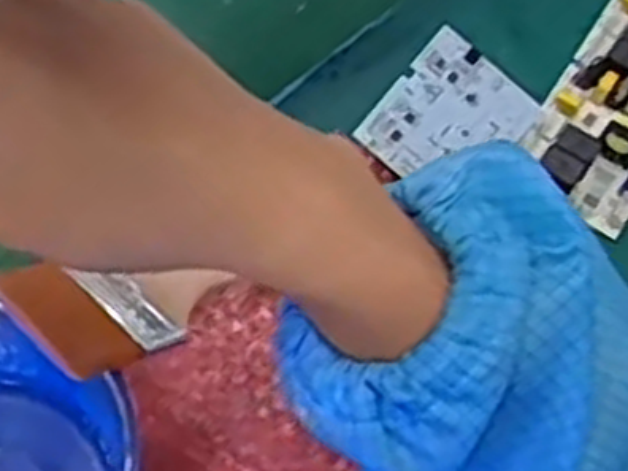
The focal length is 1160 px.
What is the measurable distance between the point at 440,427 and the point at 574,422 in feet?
0.13

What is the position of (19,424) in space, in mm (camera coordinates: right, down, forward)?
(-114, 73, 447)

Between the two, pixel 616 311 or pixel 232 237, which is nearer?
pixel 232 237

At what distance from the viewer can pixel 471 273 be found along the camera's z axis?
0.32 meters

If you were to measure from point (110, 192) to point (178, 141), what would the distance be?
22 millimetres

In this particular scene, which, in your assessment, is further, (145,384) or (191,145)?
(145,384)

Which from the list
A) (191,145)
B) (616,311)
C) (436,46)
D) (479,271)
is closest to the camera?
(191,145)

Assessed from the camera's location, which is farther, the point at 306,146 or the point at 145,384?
the point at 145,384

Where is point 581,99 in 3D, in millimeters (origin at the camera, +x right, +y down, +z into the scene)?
(132, -67, 575)

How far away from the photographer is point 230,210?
29.0 cm

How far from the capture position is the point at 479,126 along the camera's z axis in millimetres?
549

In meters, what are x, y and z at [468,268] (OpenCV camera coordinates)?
(0.042, 0.009, 0.319)

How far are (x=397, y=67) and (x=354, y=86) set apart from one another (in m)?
0.02

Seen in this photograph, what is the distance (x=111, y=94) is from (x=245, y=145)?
0.04 meters

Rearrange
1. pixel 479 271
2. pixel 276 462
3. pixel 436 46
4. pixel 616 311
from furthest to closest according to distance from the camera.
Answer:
pixel 436 46, pixel 276 462, pixel 616 311, pixel 479 271

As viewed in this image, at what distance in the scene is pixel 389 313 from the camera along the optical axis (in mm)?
309

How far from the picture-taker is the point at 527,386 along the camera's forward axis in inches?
12.95

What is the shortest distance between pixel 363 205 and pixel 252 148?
0.121 feet

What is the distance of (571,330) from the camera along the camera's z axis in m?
0.33

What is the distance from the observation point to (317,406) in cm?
33.2

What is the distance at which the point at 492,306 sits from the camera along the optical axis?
0.32m

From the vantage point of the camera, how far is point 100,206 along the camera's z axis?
0.967 feet

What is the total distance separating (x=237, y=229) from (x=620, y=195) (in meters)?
0.31
